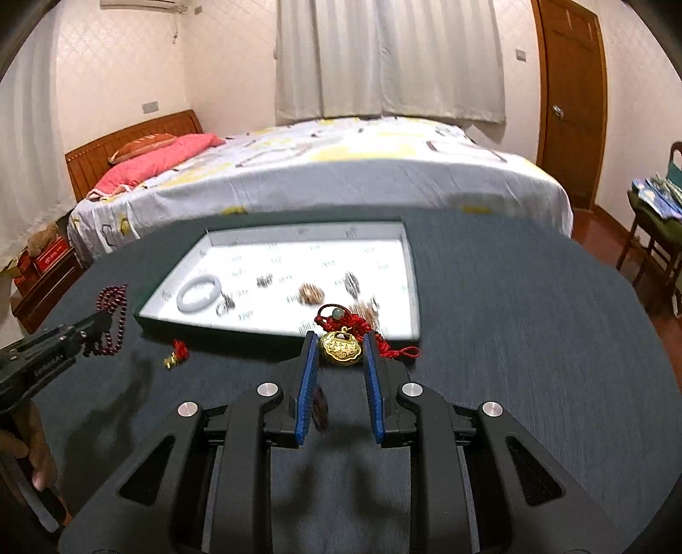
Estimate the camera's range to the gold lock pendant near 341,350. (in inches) 4.8 inches
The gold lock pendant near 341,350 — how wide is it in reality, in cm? 1.7 centimetres
